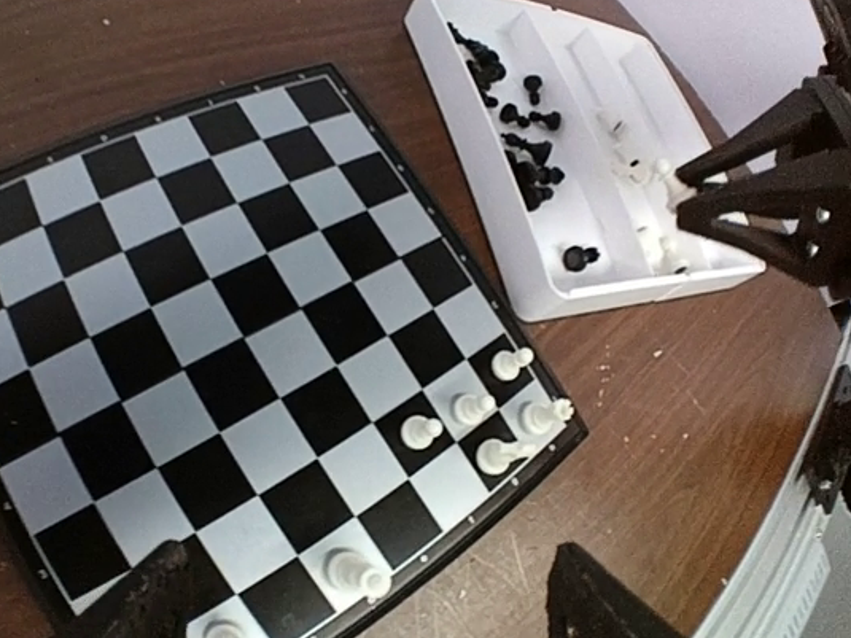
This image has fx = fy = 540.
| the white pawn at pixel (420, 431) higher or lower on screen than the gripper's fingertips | higher |
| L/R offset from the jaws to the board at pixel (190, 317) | left 8.3 cm |
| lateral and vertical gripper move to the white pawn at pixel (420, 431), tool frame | right 2.3 cm; down 6.8 cm |
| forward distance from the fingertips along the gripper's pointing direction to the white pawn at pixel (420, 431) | 13.0 cm |
